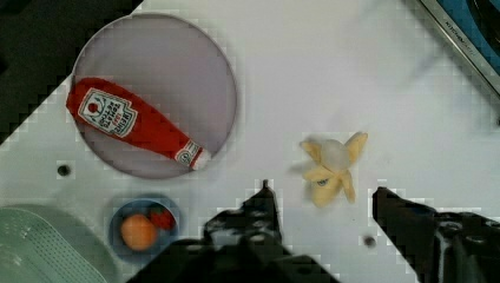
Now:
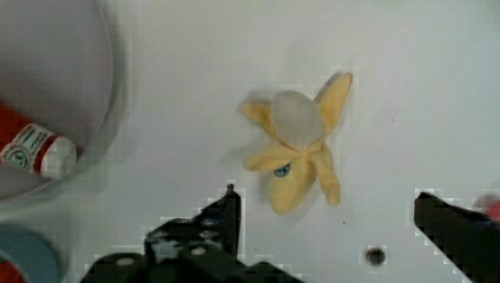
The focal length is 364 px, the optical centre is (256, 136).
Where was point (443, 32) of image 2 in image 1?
[299, 32]
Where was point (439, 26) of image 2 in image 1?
[297, 28]
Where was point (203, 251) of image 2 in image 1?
on the gripper
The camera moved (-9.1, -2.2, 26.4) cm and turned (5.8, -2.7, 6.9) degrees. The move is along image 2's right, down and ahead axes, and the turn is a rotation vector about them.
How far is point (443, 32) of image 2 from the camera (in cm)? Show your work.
Same point in image 1: (299, 32)
Lens distortion: small
With the camera's turn undone = (299, 32) rotated by (-5.8, 2.7, -6.9) degrees = (305, 65)
Shift in x = 305 − 443 = -138 px
Pixels from centre = 305 − 256 = 49 px
Depth = (focal length × move right − pixels from centre × move ahead) / shift = (364 × (-9.1) − 49 × 26.4) / (-138) = (-3312.4 − 1293.6) / (-138) = -4606 / (-138) = 33.4 cm
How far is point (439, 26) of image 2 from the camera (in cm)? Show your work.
Same point in image 1: (297, 28)
Lens distortion: small
With the camera's turn undone = (297, 28) rotated by (-5.8, 2.7, -6.9) degrees = (302, 61)
Shift in x = 302 − 439 = -137 px
Pixels from centre = 302 − 256 = 46 px
Depth = (focal length × move right − pixels from centre × move ahead) / shift = (364 × (-9.1) − 46 × 26.4) / (-137) = (-3312.4 − 1214.4) / (-137) = -4526.8 / (-137) = 33.0 cm
